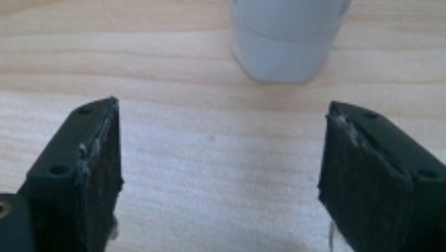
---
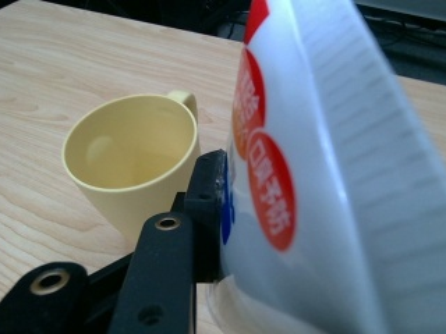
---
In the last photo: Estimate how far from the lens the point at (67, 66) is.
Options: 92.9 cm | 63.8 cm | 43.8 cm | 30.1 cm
43.8 cm
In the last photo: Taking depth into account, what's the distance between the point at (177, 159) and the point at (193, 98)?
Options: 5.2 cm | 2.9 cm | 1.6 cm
5.2 cm
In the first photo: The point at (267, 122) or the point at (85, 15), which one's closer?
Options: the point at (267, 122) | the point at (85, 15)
the point at (267, 122)
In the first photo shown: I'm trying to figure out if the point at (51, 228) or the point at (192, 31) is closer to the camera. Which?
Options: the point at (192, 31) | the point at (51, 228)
the point at (51, 228)
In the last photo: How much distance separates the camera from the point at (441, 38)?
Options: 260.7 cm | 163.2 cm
163.2 cm
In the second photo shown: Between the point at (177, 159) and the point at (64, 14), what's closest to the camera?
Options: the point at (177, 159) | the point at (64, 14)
the point at (177, 159)
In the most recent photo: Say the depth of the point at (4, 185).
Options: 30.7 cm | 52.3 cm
30.7 cm
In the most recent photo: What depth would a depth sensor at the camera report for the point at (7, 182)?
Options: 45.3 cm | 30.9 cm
30.9 cm
